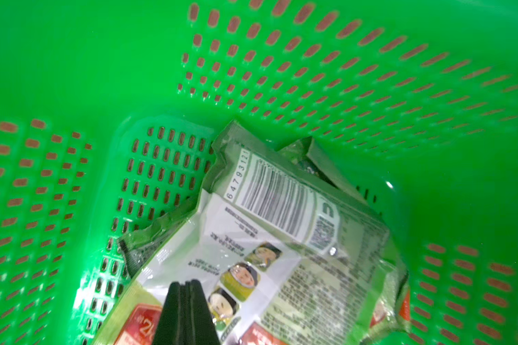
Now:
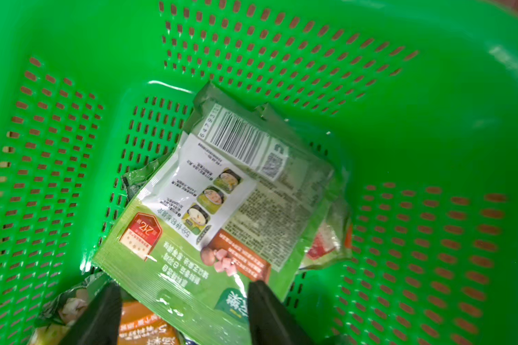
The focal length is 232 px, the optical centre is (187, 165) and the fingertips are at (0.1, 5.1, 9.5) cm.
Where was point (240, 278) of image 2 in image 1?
out of view
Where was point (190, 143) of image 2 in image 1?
[215, 208]
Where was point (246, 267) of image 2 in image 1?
out of view
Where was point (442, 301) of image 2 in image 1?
out of view
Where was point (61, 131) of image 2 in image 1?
[30, 198]
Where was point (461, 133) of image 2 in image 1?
out of view
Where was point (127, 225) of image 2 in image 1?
[122, 325]
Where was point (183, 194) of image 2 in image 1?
[202, 275]
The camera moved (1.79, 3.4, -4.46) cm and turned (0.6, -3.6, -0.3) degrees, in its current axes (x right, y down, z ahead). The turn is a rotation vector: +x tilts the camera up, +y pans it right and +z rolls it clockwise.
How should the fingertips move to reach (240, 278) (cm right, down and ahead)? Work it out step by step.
Same point in image 1: out of view, so can't triangulate
Depth: about 15.6 cm
Right of the camera: about 3.6 cm
Down from the camera: about 7.1 cm
Offset = (right, down, depth) - fingertips = (3.6, 7.1, 15.6) - (0.1, 5.1, 9.5) = (3.5, 2.0, 6.1) cm
Is that point where the fingertips would close? no
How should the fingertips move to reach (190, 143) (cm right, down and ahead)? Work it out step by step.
Same point in image 1: (215, 208)
Lens distortion: small
With the camera's turn undone = (215, 208) rotated by (-0.6, 3.6, 0.3) degrees = (230, 211)
Parallax in y = 211 - 143 = 68 px
Pixels from centre = 211 - 165 = 46 px
Depth = (focal length * move down - pixels from centre * move ahead) / parallax = (232 * 3.4 - 46 * (-4.46)) / 68 = (788.8 - (-205.16)) / 68 = 993.96 / 68 = 14.6 cm
Right of the camera: about 0.2 cm
Down from the camera: about -1.2 cm
Offset = (right, down, depth) - fingertips = (0.2, -1.2, 14.6) - (0.1, 5.1, 9.5) = (0.1, -6.3, 5.1) cm
Is that point where the fingertips would close? no
